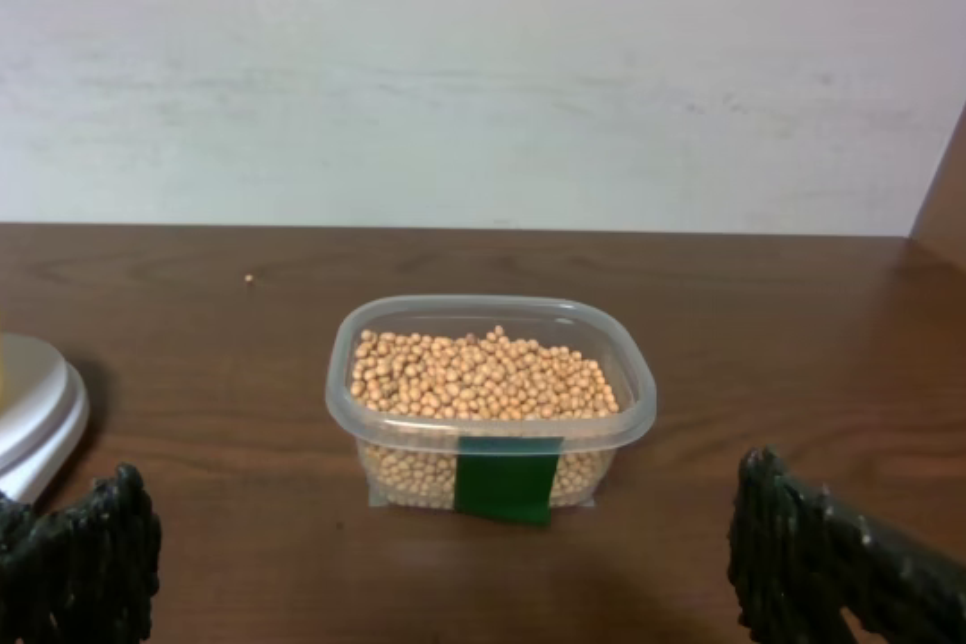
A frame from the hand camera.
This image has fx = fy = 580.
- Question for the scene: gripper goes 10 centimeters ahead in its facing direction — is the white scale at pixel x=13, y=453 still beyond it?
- Yes.
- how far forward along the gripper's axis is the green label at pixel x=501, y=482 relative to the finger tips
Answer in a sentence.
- Moving straight along its axis, the tool tip reaches the level of the green label at pixel x=501, y=482 after 14.4 centimeters.
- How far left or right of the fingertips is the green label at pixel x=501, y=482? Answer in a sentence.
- To line the gripper up with the green label at pixel x=501, y=482, it needs to move 3.2 centimeters right.
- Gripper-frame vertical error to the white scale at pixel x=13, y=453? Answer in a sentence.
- The gripper's vertical error to the white scale at pixel x=13, y=453, expressed in its own frame, is 10.5 centimeters down.
